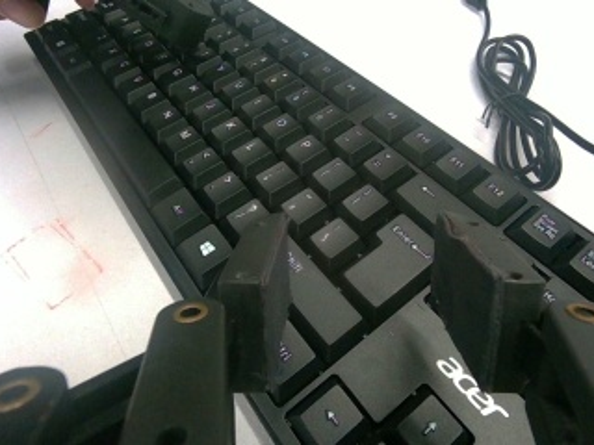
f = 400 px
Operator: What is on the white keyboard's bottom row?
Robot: The keyboard is black, not white.
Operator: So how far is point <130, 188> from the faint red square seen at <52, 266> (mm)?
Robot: 45
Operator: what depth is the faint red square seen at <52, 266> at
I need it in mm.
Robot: 175
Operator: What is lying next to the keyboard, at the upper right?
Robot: A bundled black cable
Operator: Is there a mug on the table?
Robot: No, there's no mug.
